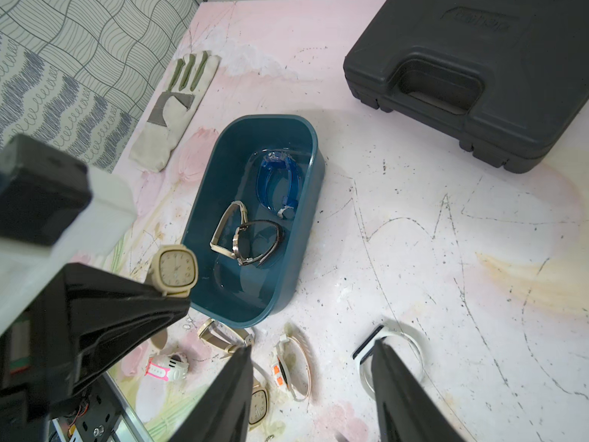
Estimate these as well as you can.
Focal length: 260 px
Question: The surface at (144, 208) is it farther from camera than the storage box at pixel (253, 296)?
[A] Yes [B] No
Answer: [A] Yes

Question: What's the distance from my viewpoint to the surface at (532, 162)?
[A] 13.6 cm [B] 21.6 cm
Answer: [B] 21.6 cm

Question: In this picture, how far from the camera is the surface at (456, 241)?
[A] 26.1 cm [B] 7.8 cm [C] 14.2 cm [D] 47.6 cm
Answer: [A] 26.1 cm

